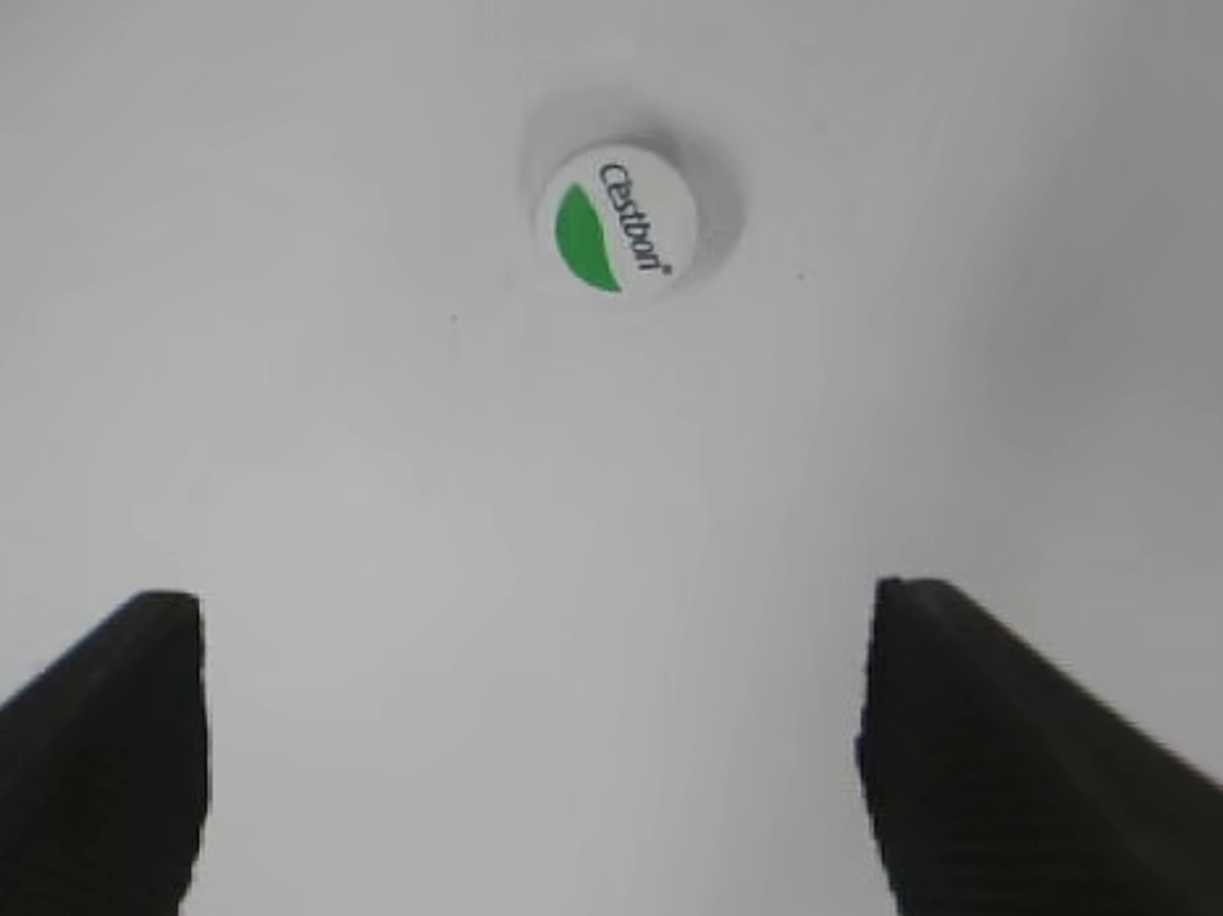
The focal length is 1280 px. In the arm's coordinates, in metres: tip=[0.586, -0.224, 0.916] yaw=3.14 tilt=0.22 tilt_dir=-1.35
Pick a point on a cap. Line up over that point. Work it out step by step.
Cap: pixel (620, 221)
Where the gripper would land: (562, 407)
Error right in the image: about 0.011 m
Error up in the image: about 0.036 m
Image right, in the arm's axes = (cos(yaw), sin(yaw)) = (cos(3.14), sin(3.14)) = (-1.000, 0.002)
Image up, in the arm's axes = (-sin(yaw), cos(yaw)) = (-0.002, -1.000)
Move = error right * image right + error up * image up = 0.011 * (-1.000, 0.002) + 0.036 * (-0.002, -1.000) = (-0.011, -0.036) m
Target = tip + move = (0.586, -0.224) + (-0.011, -0.036) = (0.575, -0.260) m
Length of the move = sqrt((-0.011)^2 + (-0.036)^2) = 0.038 m
Lined up already (within 0.02 m)? 0.038 >= 0.02, so no
